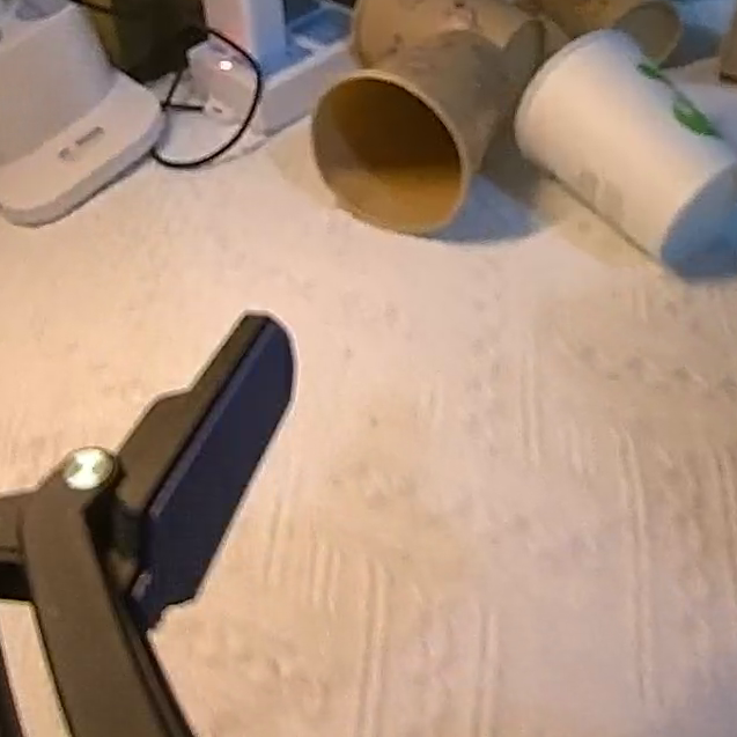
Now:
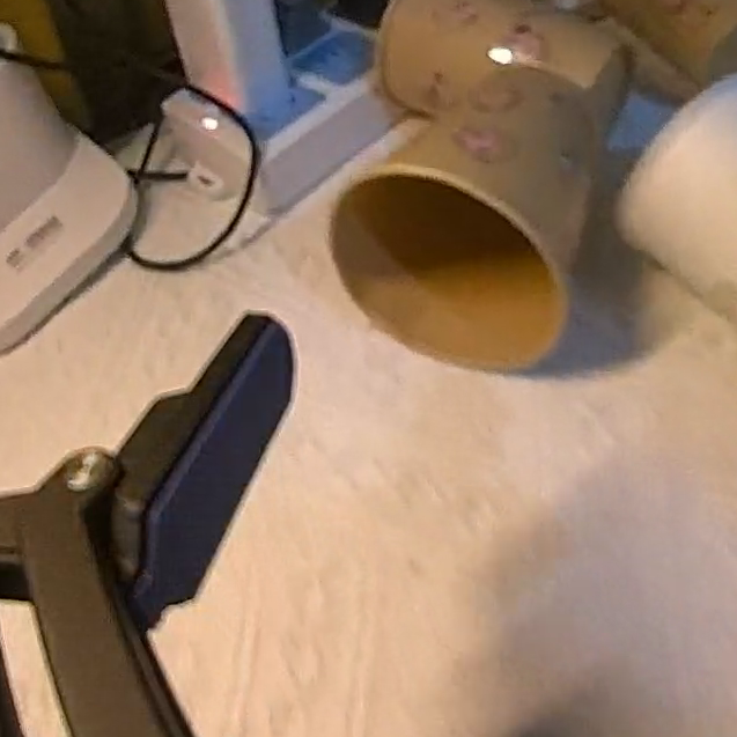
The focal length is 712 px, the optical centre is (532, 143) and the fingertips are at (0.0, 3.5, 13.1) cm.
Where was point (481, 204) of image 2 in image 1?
[414, 98]
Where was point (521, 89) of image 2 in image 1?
[452, 41]
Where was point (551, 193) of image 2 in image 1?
[465, 102]
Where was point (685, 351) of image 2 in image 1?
[563, 234]
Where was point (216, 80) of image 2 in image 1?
[234, 29]
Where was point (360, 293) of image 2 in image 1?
[329, 178]
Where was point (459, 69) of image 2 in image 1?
[412, 33]
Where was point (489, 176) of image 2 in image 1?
[422, 81]
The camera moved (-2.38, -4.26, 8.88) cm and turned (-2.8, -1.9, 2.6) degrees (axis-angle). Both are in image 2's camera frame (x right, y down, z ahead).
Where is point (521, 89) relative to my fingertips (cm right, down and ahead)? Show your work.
Match in image 1: (452, 41)
Lens distortion: small
Without the rotation = (452, 41) rotated by (2.8, 1.9, -2.6) degrees = (470, 9)
Disparity in y = 9 - 89 = -80 px
Pixels from centre = 9 - 143 = -134 px
Depth = (focal length * move down - pixels from centre * move ahead) / disparity = (712 * (-4.26) - (-134) * 8.88) / (-80) = (-3033.12 - (-1189.92)) / (-80) = -1843.2 / (-80) = 23.0 cm
Right of the camera = (x - centre x) * depth / focal length = (521 - 532) * 23.0 / 712 = -0.4 cm
Down from the camera = (y - centre y) * depth / focal length = (89 - 143) * 23.0 / 712 = -1.7 cm
From the fingertips = (right, down, depth) - fingertips = (-0.4, -1.7, 23.0) - (0.0, 3.5, 13.1) = (-0.4, -5.2, 9.9) cm
Between the fingers? no
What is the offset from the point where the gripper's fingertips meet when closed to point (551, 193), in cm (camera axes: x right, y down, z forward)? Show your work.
Match in image 1: (465, 102)
Lens distortion: small
Without the rotation = (465, 102) rotated by (2.8, 1.9, -2.6) degrees = (486, 70)
Disparity in y = 70 - 193 = -123 px
Pixels from centre = 70 - 143 = -73 px
Depth = (focal length * move down - pixels from centre * move ahead) / disparity = (712 * (-4.26) - (-73) * 8.88) / (-123) = (-3033.12 - (-648.24)) / (-123) = -2384.88 / (-123) = 19.4 cm
Right of the camera = (x - centre x) * depth / focal length = (551 - 532) * 19.4 / 712 = 0.5 cm
Down from the camera = (y - centre y) * depth / focal length = (193 - 143) * 19.4 / 712 = 1.4 cm
From the fingertips = (right, down, depth) - fingertips = (0.5, 1.4, 19.4) - (0.0, 3.5, 13.1) = (0.5, -2.1, 6.3) cm
Between the fingers? no
